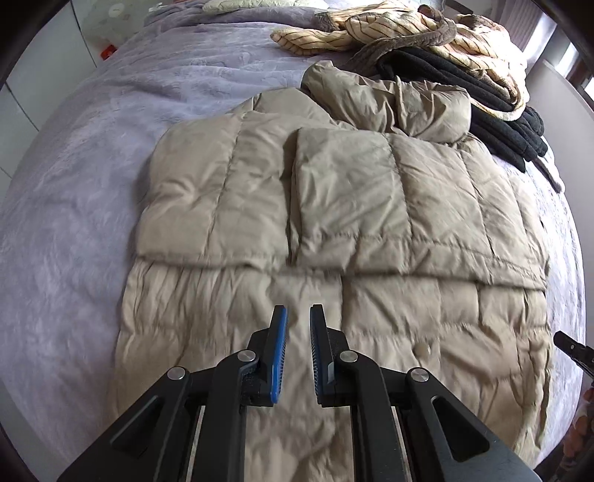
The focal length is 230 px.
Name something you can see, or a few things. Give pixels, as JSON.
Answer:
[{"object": "bed", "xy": [111, 167]}]

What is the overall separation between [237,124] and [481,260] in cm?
27.7

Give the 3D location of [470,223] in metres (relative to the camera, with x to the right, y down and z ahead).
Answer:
(0.163, -0.028, 0.172)

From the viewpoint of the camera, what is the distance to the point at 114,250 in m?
0.200

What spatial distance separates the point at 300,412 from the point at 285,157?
0.688 feet

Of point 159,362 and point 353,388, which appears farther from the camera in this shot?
point 159,362

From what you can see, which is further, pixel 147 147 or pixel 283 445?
pixel 147 147

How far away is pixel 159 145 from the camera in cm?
19.2

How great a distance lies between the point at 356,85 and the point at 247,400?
30.9cm

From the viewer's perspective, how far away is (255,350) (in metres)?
0.076

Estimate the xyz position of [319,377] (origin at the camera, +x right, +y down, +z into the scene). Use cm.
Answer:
(0.6, 4.1, 6.5)

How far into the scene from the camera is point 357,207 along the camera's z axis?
0.176 m

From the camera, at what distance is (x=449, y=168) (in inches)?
7.41

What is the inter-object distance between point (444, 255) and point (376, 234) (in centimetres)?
6.5

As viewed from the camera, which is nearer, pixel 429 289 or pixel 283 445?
pixel 283 445

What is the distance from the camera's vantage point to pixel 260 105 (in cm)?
22.3

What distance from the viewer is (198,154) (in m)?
0.191

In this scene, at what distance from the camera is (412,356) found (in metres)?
0.150
